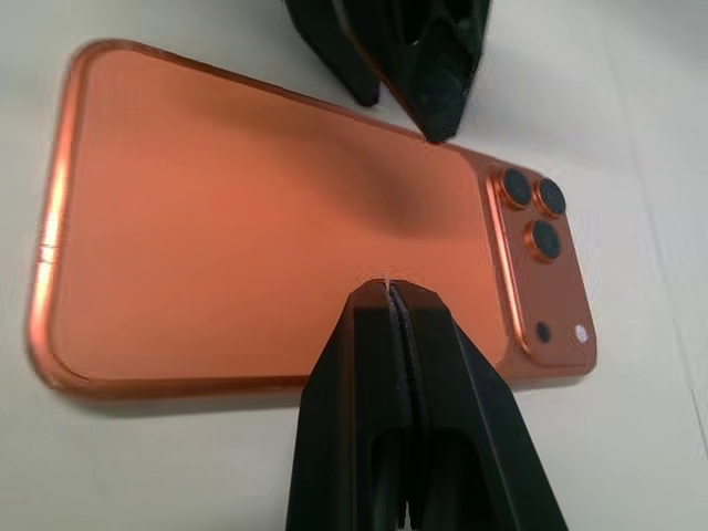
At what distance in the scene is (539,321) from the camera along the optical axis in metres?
0.137

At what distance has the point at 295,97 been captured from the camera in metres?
0.116

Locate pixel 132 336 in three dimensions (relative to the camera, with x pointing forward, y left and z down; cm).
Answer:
(8.0, 4.0, 1.3)

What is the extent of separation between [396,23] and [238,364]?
0.072 m

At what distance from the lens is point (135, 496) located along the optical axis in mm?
78

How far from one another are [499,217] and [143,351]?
0.375 feet

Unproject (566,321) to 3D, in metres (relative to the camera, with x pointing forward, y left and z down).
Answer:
(0.145, -0.073, 0.019)

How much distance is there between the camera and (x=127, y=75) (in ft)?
0.313

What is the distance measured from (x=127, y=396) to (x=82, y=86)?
64 millimetres

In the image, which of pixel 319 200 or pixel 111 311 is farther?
pixel 319 200

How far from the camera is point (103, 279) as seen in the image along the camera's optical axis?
81 millimetres

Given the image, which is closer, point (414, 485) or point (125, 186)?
point (414, 485)

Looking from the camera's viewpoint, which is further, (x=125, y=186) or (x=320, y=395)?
(x=125, y=186)

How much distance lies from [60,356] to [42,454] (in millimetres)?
17

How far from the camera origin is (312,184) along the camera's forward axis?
0.110 metres

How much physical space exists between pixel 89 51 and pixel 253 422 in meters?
0.087

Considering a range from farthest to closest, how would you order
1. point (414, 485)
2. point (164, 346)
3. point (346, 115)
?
point (346, 115), point (164, 346), point (414, 485)

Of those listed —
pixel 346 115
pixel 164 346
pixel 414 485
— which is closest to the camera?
pixel 414 485

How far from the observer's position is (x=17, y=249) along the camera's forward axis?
8.1 cm

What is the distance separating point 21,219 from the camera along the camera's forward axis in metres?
0.083

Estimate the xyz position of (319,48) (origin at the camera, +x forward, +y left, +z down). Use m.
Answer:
(0.130, 0.009, -0.065)

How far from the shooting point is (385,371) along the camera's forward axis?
0.210 feet

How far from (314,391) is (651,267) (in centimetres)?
19.7
